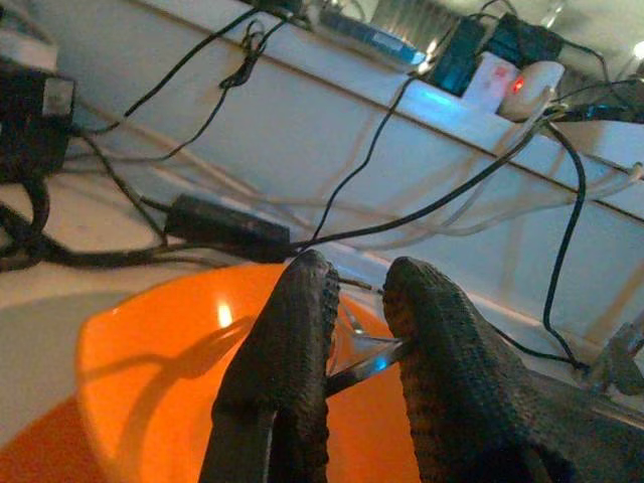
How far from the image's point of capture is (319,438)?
0.061 metres

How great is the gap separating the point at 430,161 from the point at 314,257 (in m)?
0.367

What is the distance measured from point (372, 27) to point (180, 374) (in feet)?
1.075

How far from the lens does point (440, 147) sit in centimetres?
43.0

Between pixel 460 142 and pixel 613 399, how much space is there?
364 mm

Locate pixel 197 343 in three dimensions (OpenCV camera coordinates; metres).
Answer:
(-0.072, 0.058, 0.228)

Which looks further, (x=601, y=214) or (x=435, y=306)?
(x=601, y=214)

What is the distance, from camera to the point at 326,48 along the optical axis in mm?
401

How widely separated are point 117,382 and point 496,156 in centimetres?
40.2

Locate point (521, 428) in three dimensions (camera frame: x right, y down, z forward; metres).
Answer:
(0.026, 0.025, 0.054)

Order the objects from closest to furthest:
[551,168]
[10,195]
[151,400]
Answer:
[151,400]
[10,195]
[551,168]

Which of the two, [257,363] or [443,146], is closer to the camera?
[257,363]

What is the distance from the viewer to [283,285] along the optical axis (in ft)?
0.269

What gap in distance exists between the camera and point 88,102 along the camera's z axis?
0.438m

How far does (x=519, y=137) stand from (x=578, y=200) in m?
0.082

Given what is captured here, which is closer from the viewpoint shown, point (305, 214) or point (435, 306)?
point (435, 306)

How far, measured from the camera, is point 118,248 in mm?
359

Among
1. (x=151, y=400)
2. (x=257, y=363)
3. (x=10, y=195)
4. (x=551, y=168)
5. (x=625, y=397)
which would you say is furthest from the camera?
(x=625, y=397)

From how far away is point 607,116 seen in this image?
422mm

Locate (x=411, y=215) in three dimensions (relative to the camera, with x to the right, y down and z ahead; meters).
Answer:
(0.082, -0.024, 0.394)

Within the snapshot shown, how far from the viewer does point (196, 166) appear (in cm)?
45.3

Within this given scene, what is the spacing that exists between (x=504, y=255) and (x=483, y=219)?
0.054 m

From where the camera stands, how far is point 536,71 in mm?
432
